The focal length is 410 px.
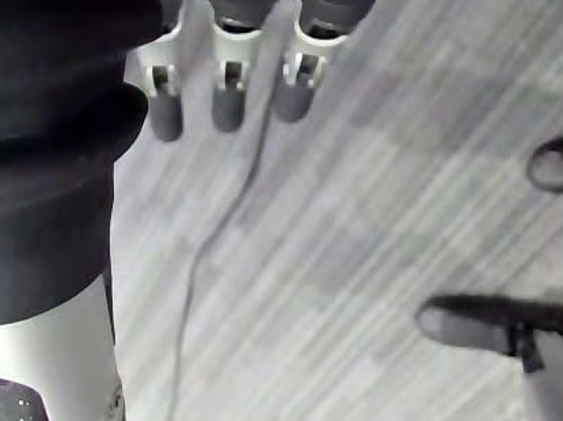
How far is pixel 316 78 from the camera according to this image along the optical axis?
0.557 ft

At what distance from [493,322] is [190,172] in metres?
0.505

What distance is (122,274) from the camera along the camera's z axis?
817 millimetres

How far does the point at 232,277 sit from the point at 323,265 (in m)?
0.163

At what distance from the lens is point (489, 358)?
0.586m

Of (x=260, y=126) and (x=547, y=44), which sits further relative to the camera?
(x=260, y=126)

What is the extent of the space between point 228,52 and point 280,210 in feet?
1.751

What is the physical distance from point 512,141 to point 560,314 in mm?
220

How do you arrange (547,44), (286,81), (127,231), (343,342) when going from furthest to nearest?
(127,231), (343,342), (547,44), (286,81)

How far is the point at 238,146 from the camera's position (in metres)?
0.688

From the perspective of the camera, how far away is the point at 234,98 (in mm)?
166

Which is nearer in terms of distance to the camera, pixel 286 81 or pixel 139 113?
pixel 139 113

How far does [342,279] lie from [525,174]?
272 millimetres

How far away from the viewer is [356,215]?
627mm

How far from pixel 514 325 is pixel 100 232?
1.986 feet

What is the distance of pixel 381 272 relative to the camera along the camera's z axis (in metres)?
0.622

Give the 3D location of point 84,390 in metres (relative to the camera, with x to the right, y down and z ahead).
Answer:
(-0.037, 0.034, 0.076)

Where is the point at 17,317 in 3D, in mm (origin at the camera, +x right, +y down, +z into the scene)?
(-41, 17, 61)

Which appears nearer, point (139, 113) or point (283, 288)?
point (139, 113)

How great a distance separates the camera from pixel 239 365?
72.6 centimetres

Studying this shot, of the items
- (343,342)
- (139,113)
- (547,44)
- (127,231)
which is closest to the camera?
(139,113)

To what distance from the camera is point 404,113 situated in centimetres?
59.4

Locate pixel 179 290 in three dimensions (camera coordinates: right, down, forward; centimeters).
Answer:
(-19.0, 14.6, 76.3)
